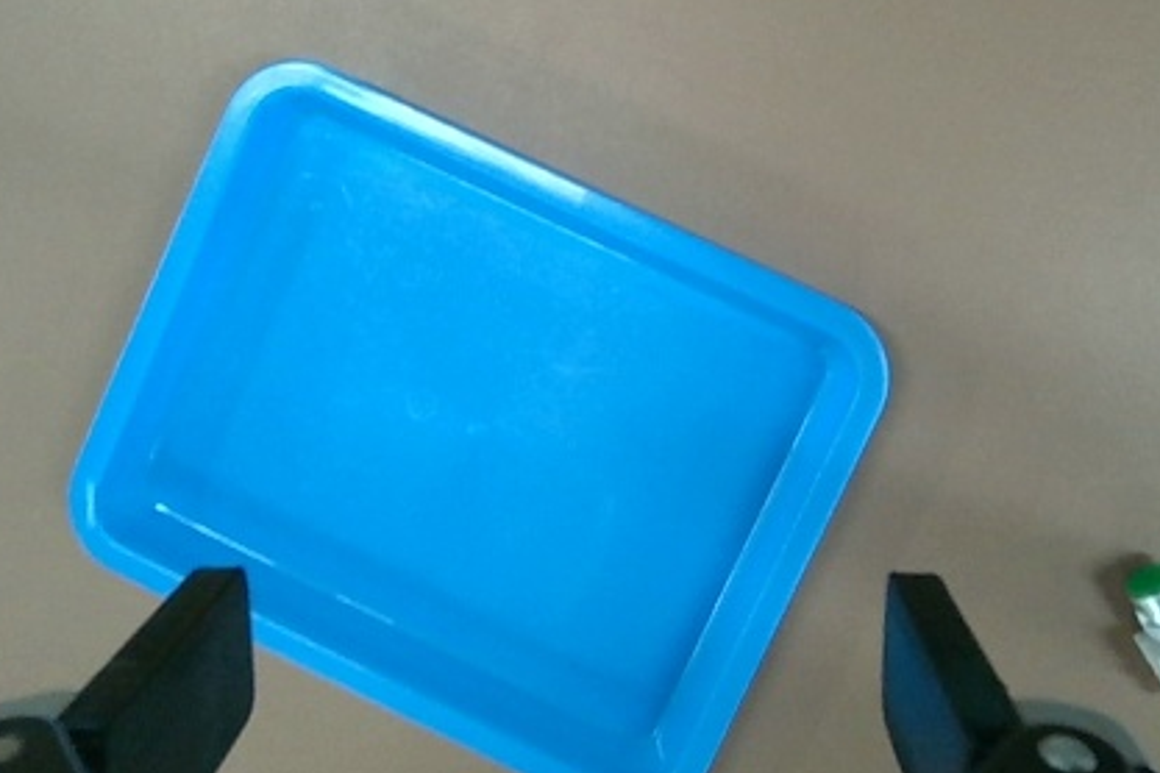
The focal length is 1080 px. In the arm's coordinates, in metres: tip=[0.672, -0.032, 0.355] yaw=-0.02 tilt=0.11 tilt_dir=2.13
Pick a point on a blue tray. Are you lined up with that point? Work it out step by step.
Blue tray: pixel (518, 443)
Going straight down, the gripper lands at: (660, 357)
Offset right in the image ≈ -0.070 m
Offset up in the image ≈ -0.040 m
Image right, in the arm's axes = (cos(yaw), sin(yaw)) = (cos(-0.02), sin(-0.02)) = (1.000, -0.020)
Image up, in the arm's axes = (-sin(yaw), cos(yaw)) = (0.020, 1.000)
Move = offset right × image right + offset up × image up = -0.070 × (1.000, -0.020) + (-0.040) × (0.020, 1.000) = (-0.071, -0.039) m
Goal = tip + move = (0.672, -0.032) + (-0.071, -0.039) = (0.601, -0.071) m
Length of the move = √((-0.071)² + (-0.039)²) = 0.081 m
Lined up (within 0.02 m)? 0.081 ≥ 0.02, so no
